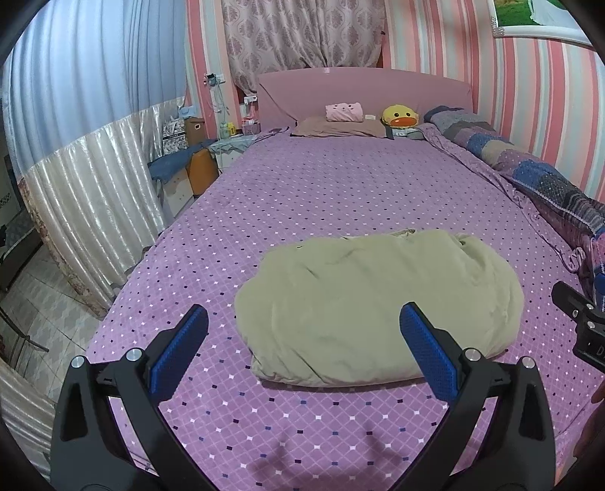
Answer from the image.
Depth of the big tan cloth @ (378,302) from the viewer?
Approximately 30.7 centimeters
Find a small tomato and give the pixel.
I can't find the small tomato in this picture.
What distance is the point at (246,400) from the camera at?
Approximately 30.5 centimeters
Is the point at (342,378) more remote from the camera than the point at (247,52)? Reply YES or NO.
NO
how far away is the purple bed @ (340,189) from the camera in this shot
Approximately 85.5 centimeters
